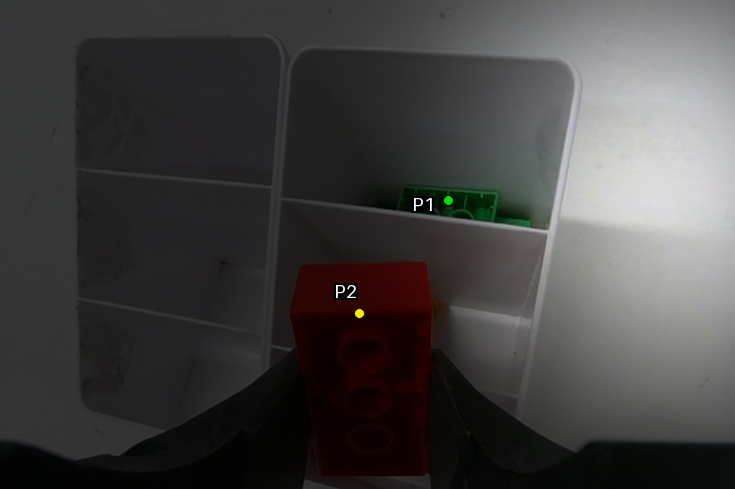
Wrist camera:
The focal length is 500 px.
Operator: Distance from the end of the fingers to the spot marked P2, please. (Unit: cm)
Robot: 4.2 centimetres
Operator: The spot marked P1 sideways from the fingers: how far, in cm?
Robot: 3.4 centimetres right
